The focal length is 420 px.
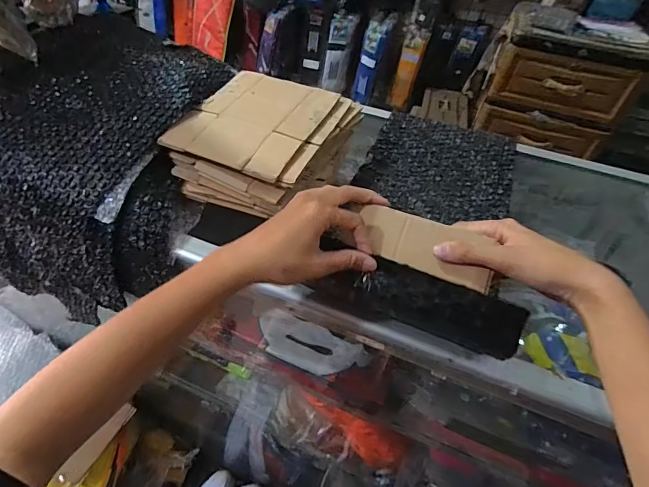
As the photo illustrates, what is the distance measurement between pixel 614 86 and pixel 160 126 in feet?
4.966

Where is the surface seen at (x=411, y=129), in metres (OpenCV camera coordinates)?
(0.141, -0.191, 0.699)

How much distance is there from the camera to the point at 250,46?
1997 mm

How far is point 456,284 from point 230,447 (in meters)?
0.893

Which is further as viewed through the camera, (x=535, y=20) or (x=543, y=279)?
(x=535, y=20)

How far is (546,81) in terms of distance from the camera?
4.855 feet

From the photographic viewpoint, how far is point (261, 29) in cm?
191.7

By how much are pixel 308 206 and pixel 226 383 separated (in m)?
0.538

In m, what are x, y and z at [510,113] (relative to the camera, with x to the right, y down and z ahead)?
(0.675, -0.488, 1.592)

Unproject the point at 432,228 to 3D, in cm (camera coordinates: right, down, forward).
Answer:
(9.5, -1.5, 38.7)

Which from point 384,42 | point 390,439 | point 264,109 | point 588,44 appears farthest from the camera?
point 384,42

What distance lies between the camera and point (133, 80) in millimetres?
550

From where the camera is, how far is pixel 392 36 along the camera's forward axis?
1872mm

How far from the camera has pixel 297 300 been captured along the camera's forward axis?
17.81 inches

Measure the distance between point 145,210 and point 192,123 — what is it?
0.413 ft

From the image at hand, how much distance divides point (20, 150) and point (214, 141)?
23.8cm

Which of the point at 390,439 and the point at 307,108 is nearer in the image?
the point at 307,108

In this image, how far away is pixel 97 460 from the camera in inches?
30.84

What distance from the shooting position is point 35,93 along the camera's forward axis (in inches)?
20.38

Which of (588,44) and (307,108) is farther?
(588,44)

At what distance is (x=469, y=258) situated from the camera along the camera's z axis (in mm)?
364

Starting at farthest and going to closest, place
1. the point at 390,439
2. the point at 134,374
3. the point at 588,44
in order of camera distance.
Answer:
the point at 588,44 → the point at 390,439 → the point at 134,374

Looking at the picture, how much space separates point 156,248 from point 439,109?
5.357ft
